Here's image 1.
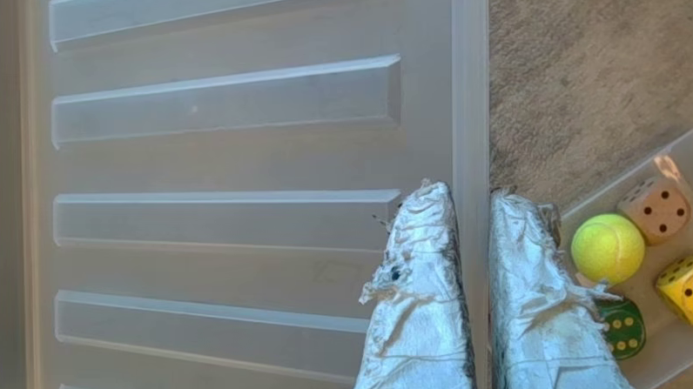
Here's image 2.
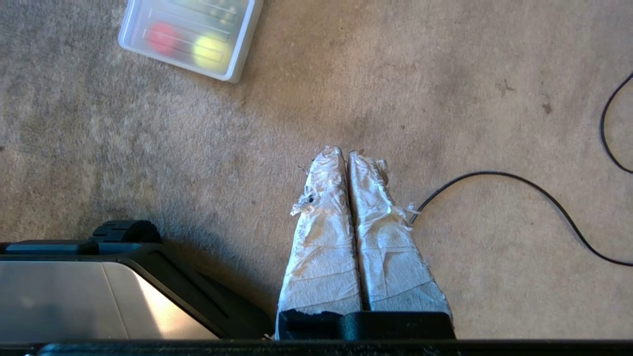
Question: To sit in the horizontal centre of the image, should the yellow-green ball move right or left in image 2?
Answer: Right.

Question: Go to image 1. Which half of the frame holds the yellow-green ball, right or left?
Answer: Right.

